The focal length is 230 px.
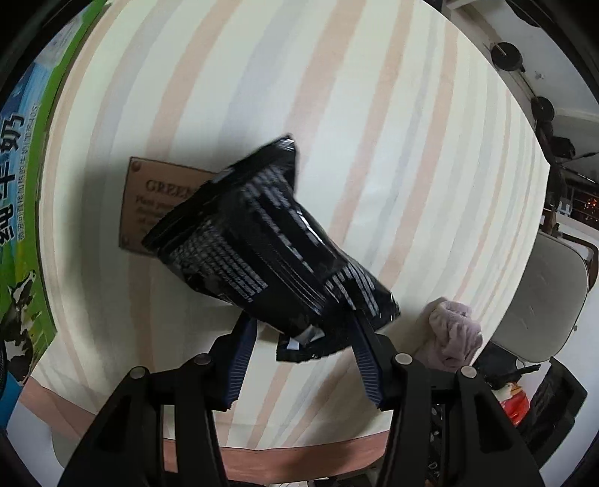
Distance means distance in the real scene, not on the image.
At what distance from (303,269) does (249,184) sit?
4.2cm

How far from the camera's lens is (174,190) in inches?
3.63

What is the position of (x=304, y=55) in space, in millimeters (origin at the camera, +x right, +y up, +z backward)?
(3, 94, -79)

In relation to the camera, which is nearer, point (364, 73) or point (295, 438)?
point (364, 73)

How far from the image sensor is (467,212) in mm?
129

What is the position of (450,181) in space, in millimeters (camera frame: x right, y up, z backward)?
(95, 45, -118)

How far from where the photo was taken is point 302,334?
4.42 inches

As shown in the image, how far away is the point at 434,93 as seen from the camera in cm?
9.5

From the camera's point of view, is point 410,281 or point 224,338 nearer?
point 224,338

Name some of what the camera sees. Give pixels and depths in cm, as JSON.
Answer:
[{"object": "tan card", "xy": [157, 202], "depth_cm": 9.2}, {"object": "black packet", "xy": [262, 247], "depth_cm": 9.1}, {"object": "sock", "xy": [451, 332], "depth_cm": 14.5}]

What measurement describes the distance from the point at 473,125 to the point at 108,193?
22.4 centimetres

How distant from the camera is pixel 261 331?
0.129 meters

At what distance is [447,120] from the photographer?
0.103 meters

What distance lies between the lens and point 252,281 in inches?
3.77

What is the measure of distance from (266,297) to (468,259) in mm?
153

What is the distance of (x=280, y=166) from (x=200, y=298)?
0.078 meters

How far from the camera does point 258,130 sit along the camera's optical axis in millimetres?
90

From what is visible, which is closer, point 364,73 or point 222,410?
point 222,410
